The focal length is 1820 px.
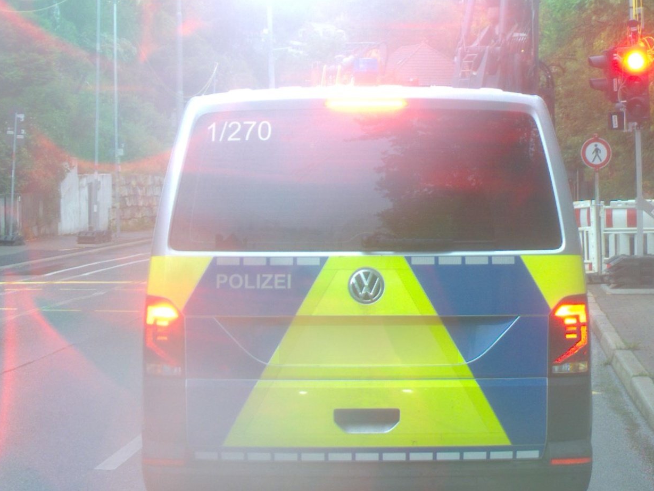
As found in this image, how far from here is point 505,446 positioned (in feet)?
23.0

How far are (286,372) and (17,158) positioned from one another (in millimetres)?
36646

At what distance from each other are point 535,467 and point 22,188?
38.2m

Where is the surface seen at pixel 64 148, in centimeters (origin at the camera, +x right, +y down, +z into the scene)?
(-633, -232, 4404)

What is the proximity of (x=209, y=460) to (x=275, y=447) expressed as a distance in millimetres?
263

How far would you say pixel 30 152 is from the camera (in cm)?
4063

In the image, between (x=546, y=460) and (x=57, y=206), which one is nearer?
(x=546, y=460)

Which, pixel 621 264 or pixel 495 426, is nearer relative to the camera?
pixel 495 426

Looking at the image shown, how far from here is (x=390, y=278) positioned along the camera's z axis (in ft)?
22.9

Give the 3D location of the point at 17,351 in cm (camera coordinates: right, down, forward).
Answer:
(-281, 95, 1665)

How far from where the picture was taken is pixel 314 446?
6993 millimetres

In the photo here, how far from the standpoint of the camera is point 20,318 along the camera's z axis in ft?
66.1

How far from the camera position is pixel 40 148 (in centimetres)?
4346

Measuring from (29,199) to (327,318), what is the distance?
1354 inches

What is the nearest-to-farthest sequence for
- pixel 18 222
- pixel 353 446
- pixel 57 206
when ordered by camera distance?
pixel 353 446 < pixel 18 222 < pixel 57 206

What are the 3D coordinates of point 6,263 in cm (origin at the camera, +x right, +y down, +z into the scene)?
(-569, 32, 3247)

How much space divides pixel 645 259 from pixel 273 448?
51.3ft

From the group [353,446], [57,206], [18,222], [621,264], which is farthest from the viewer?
[57,206]

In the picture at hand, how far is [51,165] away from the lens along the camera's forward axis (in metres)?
43.3

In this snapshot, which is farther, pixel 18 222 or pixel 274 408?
pixel 18 222

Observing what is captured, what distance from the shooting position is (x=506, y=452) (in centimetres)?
701

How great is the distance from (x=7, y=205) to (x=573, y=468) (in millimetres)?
35014

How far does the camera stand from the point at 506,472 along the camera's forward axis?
23.1 ft
